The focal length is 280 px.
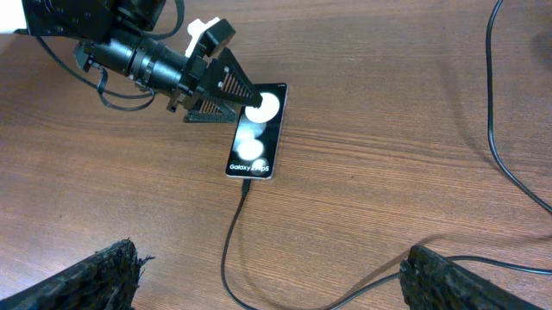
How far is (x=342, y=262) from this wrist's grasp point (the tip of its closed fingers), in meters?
0.26

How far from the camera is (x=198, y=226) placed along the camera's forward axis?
38.5 cm

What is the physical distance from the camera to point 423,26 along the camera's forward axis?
0.45 m

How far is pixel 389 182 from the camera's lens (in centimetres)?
34.9

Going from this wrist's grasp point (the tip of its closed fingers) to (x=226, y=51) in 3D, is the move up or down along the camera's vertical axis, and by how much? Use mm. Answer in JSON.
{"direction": "up", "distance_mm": 156}

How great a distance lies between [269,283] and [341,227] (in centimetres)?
10.8

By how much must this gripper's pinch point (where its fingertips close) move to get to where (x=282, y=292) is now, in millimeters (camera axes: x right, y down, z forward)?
(11, 125, 229)

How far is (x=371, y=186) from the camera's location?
35.2cm

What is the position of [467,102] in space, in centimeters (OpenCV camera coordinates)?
(25.9, -7.0, 37.1)

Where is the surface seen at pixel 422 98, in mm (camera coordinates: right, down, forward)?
(208, -78, 390)

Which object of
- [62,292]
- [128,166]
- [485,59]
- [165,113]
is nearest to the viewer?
[62,292]

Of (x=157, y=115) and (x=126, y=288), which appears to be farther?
(x=157, y=115)

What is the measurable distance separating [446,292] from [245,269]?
302 mm

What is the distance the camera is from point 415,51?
0.43 metres

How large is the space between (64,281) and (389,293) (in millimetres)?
314

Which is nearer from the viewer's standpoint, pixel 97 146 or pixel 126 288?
pixel 126 288

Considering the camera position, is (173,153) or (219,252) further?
(173,153)

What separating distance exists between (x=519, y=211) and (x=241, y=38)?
49.7 centimetres

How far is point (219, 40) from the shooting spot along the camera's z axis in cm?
36.9

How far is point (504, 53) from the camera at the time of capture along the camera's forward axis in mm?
391

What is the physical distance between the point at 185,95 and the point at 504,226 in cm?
38.5

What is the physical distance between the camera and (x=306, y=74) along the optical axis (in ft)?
1.50

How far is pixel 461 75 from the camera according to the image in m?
0.39

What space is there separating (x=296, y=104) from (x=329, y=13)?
0.21 m

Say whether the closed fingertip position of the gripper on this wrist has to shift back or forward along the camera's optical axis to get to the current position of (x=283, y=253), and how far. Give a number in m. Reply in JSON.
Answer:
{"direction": "forward", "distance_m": 0.248}

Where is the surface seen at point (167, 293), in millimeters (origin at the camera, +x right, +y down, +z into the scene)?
(-135, 178, 355)

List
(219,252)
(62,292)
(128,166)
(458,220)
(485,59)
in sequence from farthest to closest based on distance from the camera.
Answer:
(128,166)
(485,59)
(219,252)
(458,220)
(62,292)
